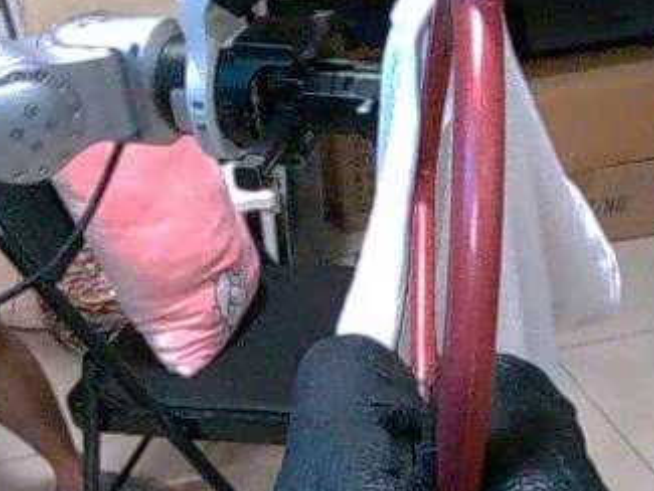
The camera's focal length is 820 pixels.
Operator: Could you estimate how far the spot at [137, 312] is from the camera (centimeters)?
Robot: 100.1 centimeters
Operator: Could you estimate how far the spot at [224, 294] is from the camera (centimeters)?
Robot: 103.0 centimeters
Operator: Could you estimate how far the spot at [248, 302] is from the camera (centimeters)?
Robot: 107.5 centimeters
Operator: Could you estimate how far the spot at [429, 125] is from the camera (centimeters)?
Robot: 14.4 centimeters
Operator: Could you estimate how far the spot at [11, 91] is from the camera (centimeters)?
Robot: 37.6 centimeters
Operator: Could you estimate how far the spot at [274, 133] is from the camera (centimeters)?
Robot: 39.5 centimeters
